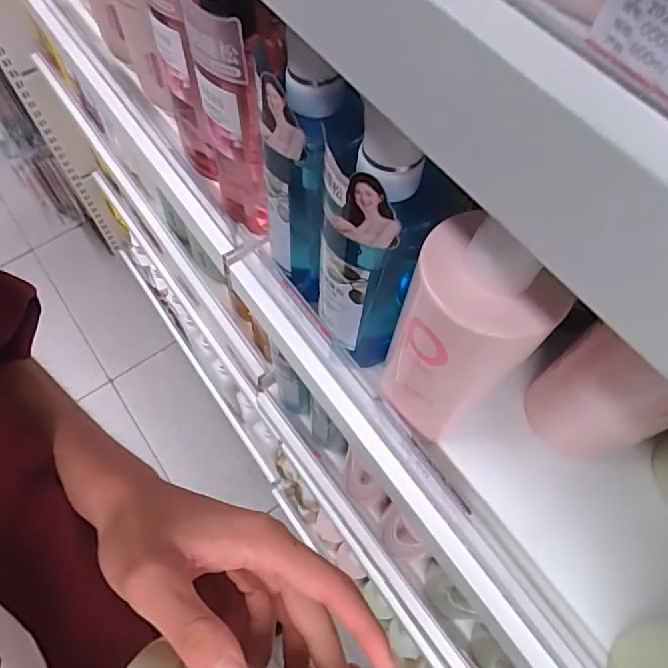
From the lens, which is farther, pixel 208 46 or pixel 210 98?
pixel 210 98

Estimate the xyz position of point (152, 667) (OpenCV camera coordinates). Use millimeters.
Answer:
(-81, 149, 221)

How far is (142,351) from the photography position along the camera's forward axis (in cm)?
159.3

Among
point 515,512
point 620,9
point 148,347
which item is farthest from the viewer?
point 148,347

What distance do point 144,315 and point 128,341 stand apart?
10.8 cm

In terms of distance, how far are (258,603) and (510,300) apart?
0.688 feet

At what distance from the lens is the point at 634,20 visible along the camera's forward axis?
0.346 feet

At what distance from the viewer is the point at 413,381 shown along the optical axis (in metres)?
0.338

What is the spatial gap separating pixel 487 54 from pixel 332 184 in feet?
0.531

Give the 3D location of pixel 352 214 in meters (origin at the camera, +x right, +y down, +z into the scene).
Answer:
(0.009, -0.062, 0.275)

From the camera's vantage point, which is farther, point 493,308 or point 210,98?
point 210,98

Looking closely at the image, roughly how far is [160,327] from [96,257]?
1.209 ft

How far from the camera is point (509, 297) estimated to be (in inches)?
10.15

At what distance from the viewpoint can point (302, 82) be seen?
29.6cm

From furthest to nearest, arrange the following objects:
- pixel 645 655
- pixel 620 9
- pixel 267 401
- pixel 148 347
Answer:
pixel 148 347 > pixel 267 401 > pixel 645 655 > pixel 620 9

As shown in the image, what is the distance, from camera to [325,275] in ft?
1.121

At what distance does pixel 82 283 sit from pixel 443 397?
1.625m

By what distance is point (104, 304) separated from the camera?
1657 mm

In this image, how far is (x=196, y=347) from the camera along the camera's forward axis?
1.271 metres

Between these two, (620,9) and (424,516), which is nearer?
(620,9)

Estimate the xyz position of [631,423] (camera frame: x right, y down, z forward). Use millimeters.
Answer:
(197, 60, 350)

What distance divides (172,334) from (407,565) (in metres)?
1.082

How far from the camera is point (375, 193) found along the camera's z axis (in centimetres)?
25.6
